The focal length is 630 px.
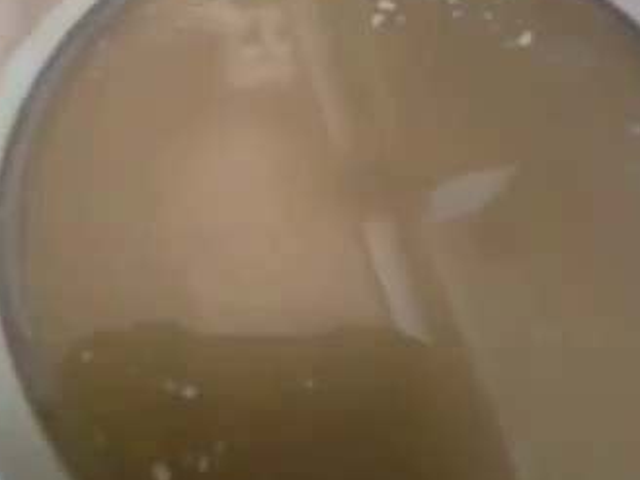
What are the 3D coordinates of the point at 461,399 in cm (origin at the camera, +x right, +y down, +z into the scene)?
(0.9, 1.0, 4.4)

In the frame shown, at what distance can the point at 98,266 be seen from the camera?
0.042 meters

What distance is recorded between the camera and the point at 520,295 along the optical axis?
47 mm

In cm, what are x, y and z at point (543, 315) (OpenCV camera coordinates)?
(1.5, 0.5, 4.7)

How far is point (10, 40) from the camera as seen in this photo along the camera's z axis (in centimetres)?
19.6

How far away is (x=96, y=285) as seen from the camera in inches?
1.65

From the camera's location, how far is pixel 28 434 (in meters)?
0.037

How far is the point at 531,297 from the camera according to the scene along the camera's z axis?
4.7 cm

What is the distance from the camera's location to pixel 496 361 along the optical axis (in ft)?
0.148

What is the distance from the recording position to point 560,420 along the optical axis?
44 millimetres

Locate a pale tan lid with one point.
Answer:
(375,219)
